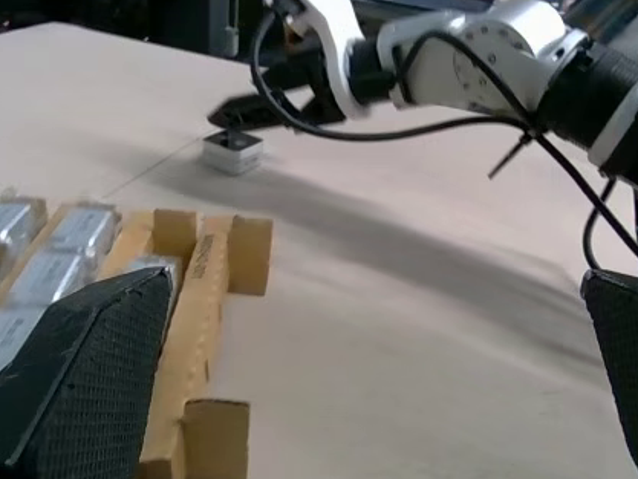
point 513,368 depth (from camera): 32.9 cm.
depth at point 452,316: 36.3 cm.
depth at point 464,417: 29.5 cm.
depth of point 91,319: 7.4 cm.
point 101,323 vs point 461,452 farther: Point 461,452.
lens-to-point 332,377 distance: 30.8 cm.
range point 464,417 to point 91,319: 25.5 cm.
